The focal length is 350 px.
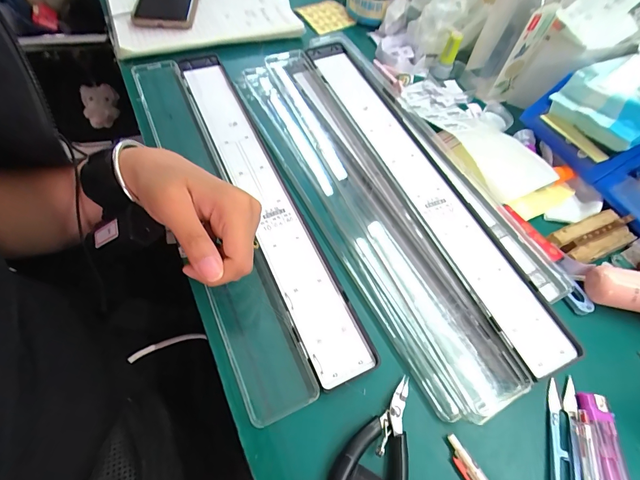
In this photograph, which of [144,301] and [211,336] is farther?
[144,301]

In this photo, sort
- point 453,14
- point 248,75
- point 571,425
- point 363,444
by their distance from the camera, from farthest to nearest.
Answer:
point 453,14, point 248,75, point 571,425, point 363,444

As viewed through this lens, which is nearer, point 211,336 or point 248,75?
point 211,336

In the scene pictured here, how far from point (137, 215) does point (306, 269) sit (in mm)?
151

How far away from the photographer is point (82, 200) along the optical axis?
0.964ft

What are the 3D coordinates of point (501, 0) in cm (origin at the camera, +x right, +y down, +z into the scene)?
(23.8, -31.3, 45.1)

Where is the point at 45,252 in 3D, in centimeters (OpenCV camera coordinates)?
(-26.2, 1.2, 33.0)

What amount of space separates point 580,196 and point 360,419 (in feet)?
1.243

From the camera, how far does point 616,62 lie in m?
0.412

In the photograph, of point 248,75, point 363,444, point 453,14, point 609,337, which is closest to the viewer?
point 363,444

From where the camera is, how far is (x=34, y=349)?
10.35 inches

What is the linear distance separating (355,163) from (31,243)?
12.84 inches

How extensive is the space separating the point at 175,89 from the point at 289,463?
421mm

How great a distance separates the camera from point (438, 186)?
36.2 centimetres

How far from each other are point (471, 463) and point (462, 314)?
0.111 meters

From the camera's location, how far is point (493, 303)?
305 mm

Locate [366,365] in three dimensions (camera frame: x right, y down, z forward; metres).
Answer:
(0.038, 0.104, 0.286)

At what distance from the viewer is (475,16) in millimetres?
502

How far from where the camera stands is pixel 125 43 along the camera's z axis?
43.6cm

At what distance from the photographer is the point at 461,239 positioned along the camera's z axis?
33.6cm

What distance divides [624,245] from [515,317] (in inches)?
7.51

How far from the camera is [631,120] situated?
35.1cm

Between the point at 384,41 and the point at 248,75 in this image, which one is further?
the point at 384,41
